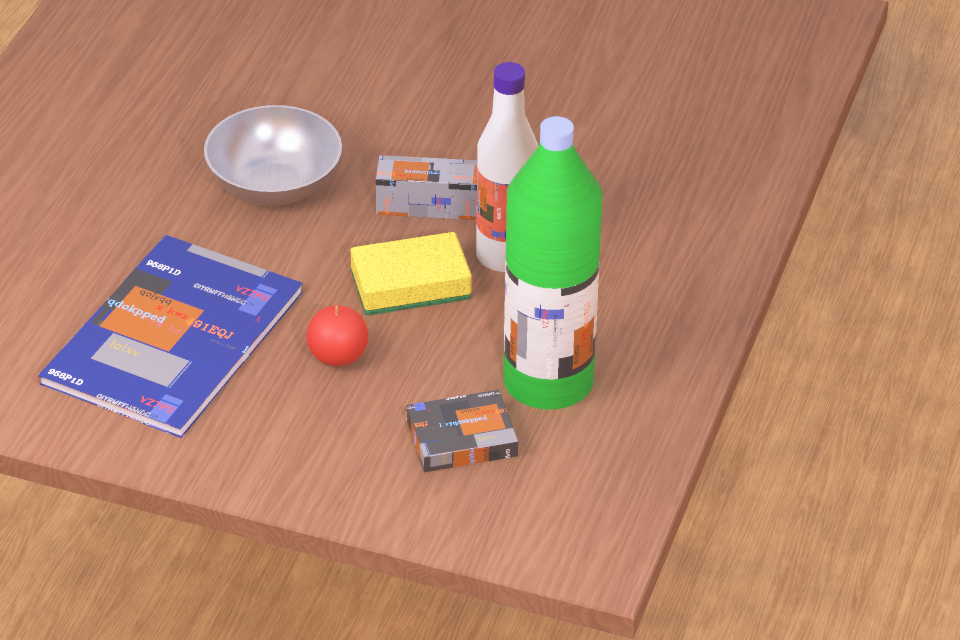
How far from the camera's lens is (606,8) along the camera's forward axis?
131.36 inches

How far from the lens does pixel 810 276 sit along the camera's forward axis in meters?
4.215

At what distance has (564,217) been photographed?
8.854ft

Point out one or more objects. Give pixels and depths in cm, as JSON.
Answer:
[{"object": "bowl", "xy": [273, 154], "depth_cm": 312.8}, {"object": "bottle", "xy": [501, 162], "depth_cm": 291.0}]

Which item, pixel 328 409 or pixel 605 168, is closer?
pixel 328 409

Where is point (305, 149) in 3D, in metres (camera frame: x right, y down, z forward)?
(-0.183, -0.179, 3.122)

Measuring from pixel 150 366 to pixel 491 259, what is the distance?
367mm

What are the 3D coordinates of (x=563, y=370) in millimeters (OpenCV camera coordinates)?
(79, 48, 2823)

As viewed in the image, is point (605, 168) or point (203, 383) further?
point (605, 168)

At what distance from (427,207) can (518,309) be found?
30.2 cm

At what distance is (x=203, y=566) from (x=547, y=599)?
1.186m

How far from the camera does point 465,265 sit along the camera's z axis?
296.1 centimetres

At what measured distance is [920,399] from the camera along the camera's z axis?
4.030 metres

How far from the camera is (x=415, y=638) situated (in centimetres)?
370.3

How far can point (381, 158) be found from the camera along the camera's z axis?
10.039 feet

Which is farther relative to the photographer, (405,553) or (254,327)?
(254,327)

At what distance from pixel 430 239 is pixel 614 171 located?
24.5cm

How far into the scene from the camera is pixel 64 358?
2885 millimetres
